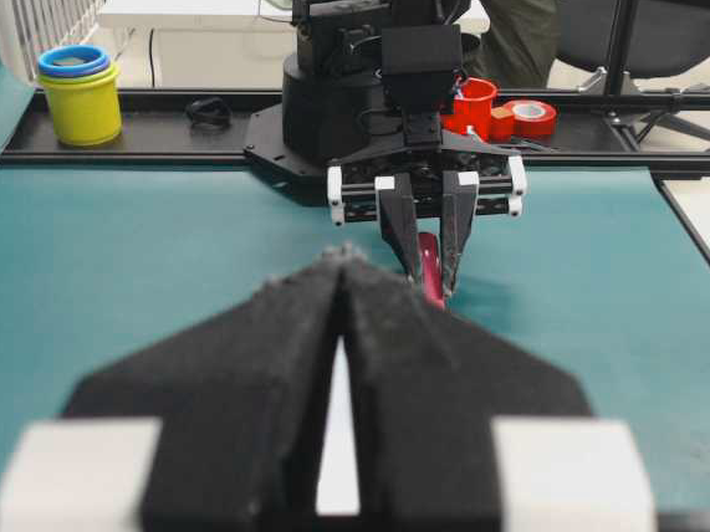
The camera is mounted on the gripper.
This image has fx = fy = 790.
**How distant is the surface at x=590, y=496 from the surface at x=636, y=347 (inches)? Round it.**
Approximately 21 inches.

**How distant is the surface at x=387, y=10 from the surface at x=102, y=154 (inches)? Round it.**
Approximately 13 inches.

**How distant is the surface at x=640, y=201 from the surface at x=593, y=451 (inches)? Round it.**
Approximately 28 inches.

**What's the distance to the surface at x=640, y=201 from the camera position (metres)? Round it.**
Approximately 0.73 metres.

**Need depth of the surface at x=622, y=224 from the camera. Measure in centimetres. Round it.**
Approximately 70 centimetres.

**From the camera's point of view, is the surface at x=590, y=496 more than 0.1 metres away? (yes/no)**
No.

